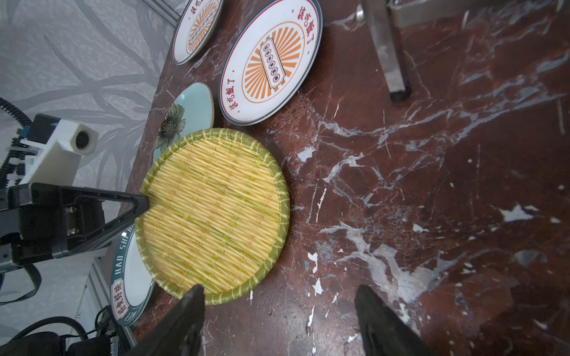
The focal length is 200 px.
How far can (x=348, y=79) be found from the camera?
8.21 inches

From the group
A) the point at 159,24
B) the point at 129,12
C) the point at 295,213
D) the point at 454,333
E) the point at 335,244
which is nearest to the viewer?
the point at 454,333

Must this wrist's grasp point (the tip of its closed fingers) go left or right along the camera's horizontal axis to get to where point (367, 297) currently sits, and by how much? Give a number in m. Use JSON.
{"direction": "right", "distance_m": 0.036}

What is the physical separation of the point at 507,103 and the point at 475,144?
0.03 m

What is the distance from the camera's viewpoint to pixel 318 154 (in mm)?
211

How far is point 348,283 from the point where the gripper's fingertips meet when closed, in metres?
0.10

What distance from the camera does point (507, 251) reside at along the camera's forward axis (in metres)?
0.12

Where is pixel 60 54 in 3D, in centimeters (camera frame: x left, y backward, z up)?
(52.9, -48.5, 28.3)

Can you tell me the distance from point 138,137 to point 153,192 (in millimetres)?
502

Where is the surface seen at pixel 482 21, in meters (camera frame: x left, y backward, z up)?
(-0.155, -0.151, 0.111)

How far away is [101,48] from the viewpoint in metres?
0.54

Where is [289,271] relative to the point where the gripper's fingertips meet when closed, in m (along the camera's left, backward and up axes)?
(-0.010, -0.108, -0.036)

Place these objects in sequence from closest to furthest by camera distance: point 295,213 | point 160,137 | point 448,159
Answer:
point 448,159 < point 295,213 < point 160,137

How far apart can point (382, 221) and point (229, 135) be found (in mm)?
177

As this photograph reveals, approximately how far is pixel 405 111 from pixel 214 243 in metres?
0.22

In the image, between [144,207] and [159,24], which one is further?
[159,24]

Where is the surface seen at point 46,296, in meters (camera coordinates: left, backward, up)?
(0.605, -0.520, -0.285)

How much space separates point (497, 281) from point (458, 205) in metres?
0.04

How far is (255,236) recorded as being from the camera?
21.6 centimetres

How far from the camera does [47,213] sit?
191mm

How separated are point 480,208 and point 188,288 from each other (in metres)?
0.26

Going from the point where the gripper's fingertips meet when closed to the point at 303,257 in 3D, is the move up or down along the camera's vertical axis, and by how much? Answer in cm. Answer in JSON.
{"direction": "down", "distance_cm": 2.1}

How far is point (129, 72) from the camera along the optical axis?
1.929 ft

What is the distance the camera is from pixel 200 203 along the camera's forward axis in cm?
23.2

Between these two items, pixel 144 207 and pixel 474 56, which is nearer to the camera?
pixel 474 56

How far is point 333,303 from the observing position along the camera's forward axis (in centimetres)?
17.2

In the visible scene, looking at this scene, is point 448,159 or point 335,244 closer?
point 448,159
